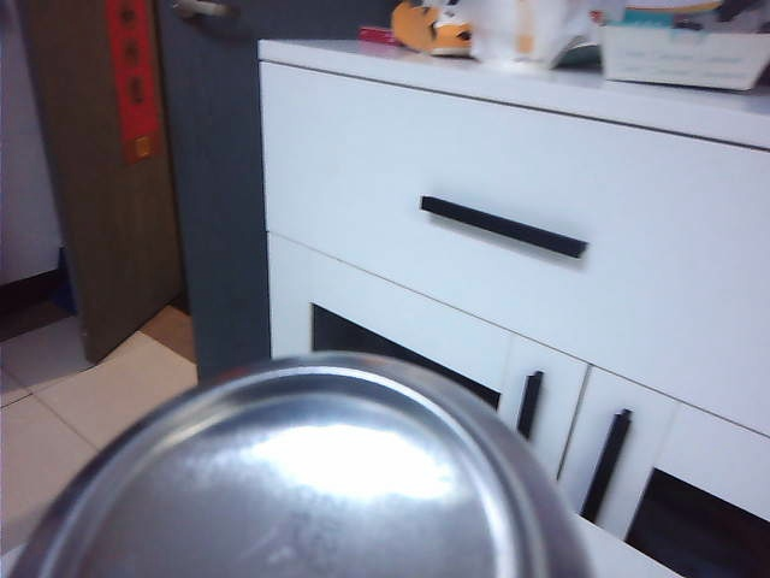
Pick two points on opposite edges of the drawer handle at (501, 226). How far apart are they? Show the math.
Real span ≈ 14.3 cm
Opposite edges: (421, 202), (585, 251)
Apparent span = √((585 - 421)² + (251 - 202)²) = 171 px
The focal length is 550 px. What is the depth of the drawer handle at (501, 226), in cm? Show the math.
Distance = focal length × real span / apparent span = 550 × 14.3 / 171 = 46.0 cm
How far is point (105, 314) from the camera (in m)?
1.844
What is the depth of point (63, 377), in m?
1.711
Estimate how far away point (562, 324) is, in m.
0.448
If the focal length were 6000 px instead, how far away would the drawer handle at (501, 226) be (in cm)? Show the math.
Distance = focal length × real span / apparent span = 6000 × 14.3 / 171 = 501.8 cm
